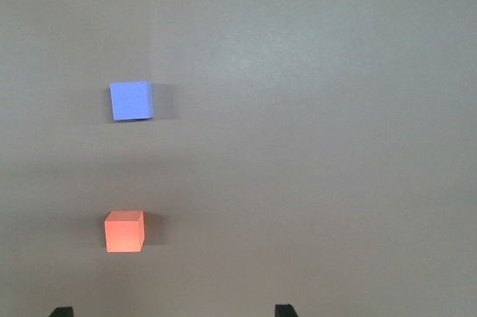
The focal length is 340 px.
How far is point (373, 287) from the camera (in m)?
0.701
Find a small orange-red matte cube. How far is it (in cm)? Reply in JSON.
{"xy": [123, 225], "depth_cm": 61.3}
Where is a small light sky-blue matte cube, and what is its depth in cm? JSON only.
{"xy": [131, 97], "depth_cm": 56.5}
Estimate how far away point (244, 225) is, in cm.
67.0
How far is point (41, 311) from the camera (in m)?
0.727
